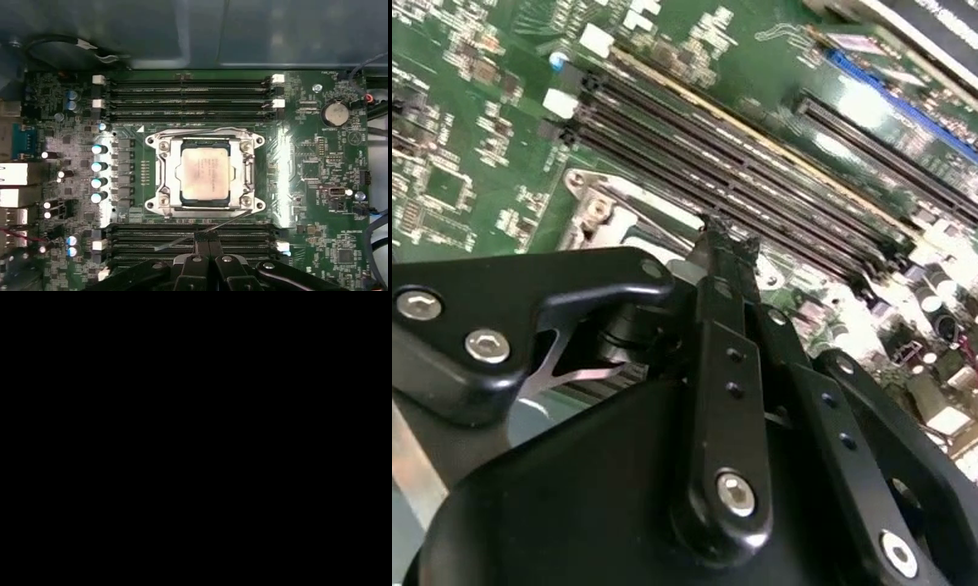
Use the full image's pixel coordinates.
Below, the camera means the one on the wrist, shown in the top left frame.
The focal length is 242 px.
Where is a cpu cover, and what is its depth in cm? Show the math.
Position in the image: (171, 159)
Endpoints: (156, 172), (253, 172)
Apparent span = 253 − 156 = 97 px
Physical span ≈ 8.2 cm
Depth = focal length × physical span ÷ apparent span = 242 × 8.2 ÷ 97 = 20.5 cm
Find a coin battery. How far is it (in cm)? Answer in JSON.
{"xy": [335, 111], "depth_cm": 20.4}
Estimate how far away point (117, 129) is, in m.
0.21
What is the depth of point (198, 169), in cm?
20.1
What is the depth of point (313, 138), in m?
0.21
